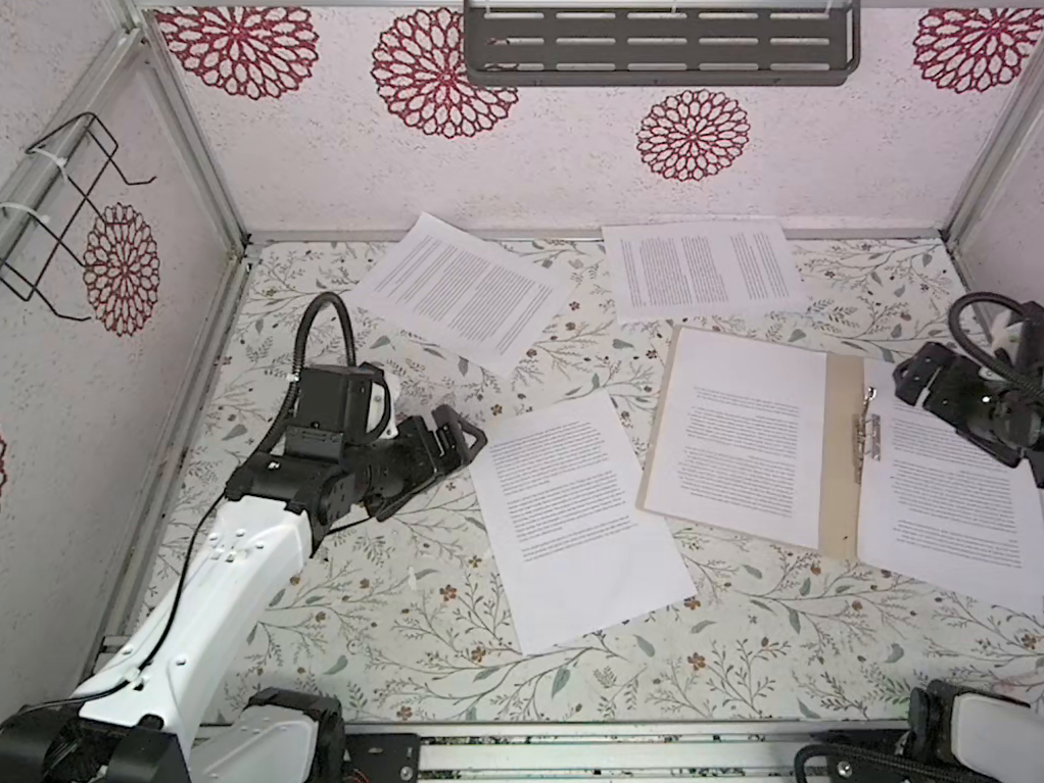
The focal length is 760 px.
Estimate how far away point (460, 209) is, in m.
1.244
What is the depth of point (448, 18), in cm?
99.3
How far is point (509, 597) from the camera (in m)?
0.868
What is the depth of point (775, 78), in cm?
94.9
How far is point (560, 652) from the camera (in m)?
0.833
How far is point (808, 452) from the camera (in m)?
0.982
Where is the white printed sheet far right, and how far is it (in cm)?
(657, 270), 119.1 cm
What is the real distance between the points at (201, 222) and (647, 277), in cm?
70.4
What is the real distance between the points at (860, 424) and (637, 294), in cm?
36.6
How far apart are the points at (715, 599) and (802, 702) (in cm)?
13.2
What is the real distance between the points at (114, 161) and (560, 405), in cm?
61.6
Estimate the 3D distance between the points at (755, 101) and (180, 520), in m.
0.951
